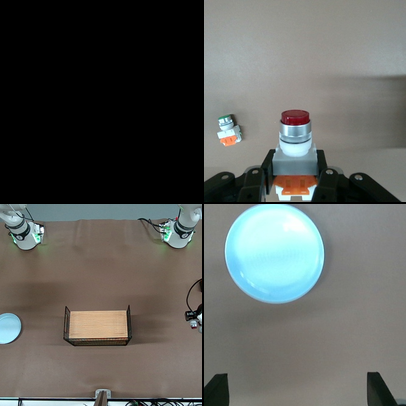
Which ways, and how much each, should the gripper shift so its fingertips land on the plate at (274, 252)?
6.1 cm left, 10.1 cm up, 30.7 cm forward
